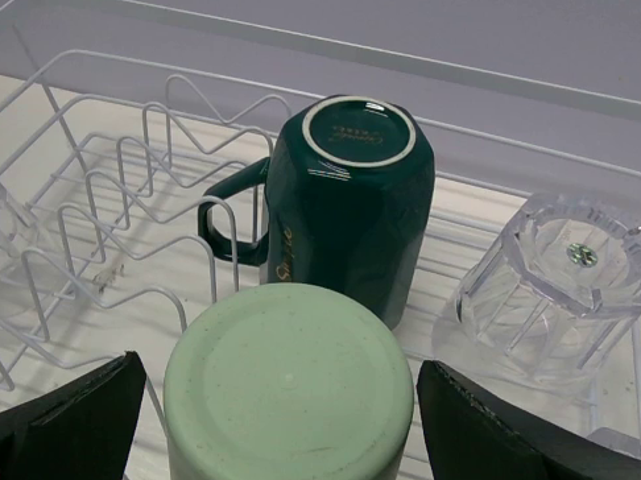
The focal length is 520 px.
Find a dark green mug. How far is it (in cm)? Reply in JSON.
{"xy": [347, 176], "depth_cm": 19.5}
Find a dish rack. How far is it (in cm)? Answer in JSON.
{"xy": [112, 166], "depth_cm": 39.5}
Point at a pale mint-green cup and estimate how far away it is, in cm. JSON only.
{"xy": [289, 383], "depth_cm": 12.2}
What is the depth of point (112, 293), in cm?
32.6
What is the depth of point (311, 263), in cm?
22.3
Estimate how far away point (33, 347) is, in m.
0.297
